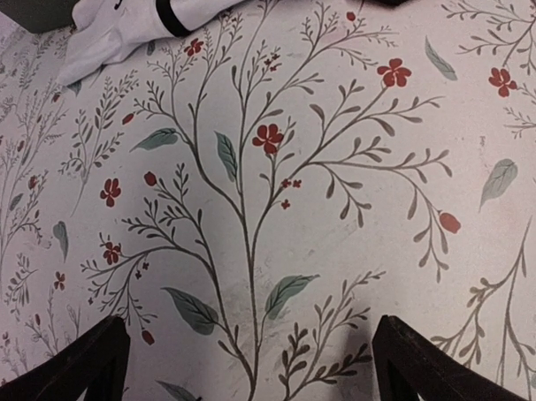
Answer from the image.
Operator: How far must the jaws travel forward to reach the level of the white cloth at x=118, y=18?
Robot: 0.152 metres
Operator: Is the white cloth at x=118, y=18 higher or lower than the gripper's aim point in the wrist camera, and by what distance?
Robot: Up: 0.118 metres
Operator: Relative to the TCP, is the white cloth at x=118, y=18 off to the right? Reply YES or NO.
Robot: NO
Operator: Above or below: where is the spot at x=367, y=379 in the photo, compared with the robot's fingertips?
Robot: Below
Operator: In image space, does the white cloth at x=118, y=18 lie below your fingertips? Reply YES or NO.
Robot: NO
